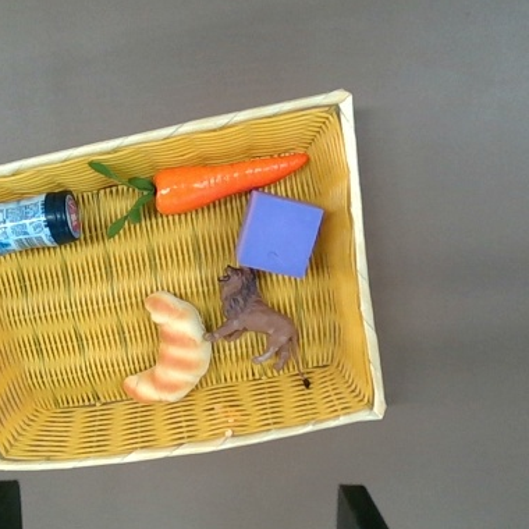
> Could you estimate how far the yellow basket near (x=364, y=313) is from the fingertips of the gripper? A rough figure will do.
32cm
